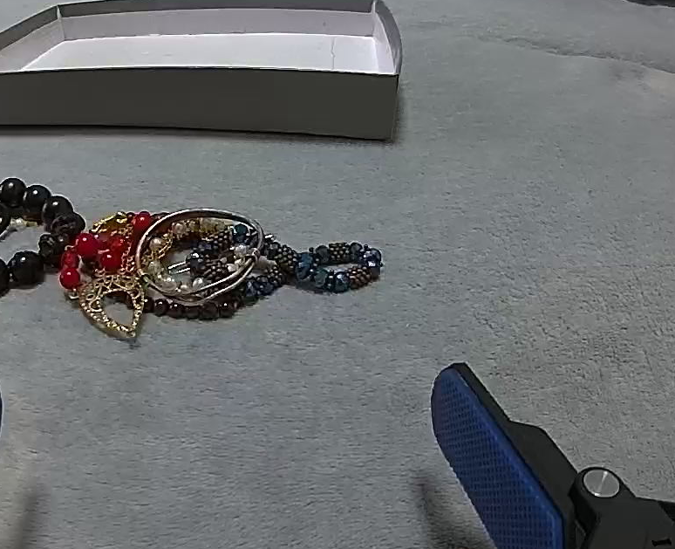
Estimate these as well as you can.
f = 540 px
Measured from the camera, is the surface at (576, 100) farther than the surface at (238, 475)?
Yes
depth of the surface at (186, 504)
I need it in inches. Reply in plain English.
Approximately 4.9 inches.
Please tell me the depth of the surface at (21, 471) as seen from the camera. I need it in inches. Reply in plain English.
I'd estimate 4.8 inches.
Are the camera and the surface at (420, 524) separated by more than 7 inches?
No
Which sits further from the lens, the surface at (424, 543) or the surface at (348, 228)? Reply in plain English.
I'd go with the surface at (348, 228).
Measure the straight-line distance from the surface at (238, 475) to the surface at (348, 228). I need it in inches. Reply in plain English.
My estimate is 4.6 inches.
